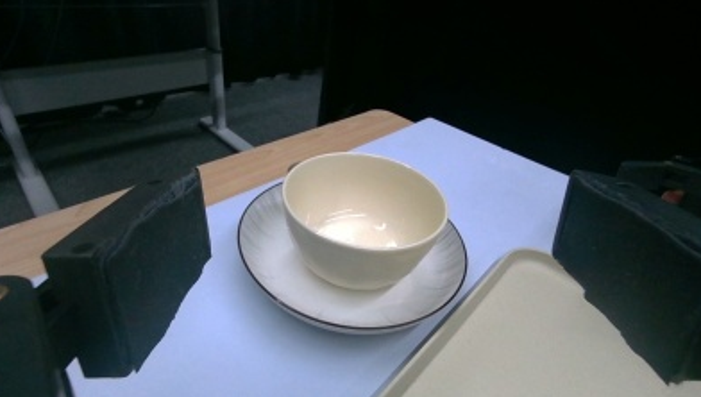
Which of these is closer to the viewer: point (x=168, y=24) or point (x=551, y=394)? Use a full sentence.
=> Looking at point (x=168, y=24) and point (x=551, y=394), the camera sits closer to point (x=551, y=394).
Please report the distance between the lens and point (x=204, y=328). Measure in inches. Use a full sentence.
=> In this image, the depth of point (x=204, y=328) is roughly 10.2 in.
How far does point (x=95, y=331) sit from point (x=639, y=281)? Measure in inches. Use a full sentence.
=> The direct distance between point (x=639, y=281) and point (x=95, y=331) works out to 3.7 in.
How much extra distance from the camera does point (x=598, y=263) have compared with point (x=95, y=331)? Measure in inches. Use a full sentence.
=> The camera's distance to point (x=598, y=263) is greater than its distance to point (x=95, y=331) by 0.8 in.
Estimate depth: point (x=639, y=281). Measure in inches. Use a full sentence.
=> The z-distance from the camera to point (x=639, y=281) is 2.8 in.
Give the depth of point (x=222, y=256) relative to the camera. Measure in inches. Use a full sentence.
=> The camera is separated from point (x=222, y=256) by 12.4 in.
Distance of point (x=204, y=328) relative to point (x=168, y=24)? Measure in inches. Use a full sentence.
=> The 3D distance between point (x=168, y=24) and point (x=204, y=328) comes to 75.9 in.
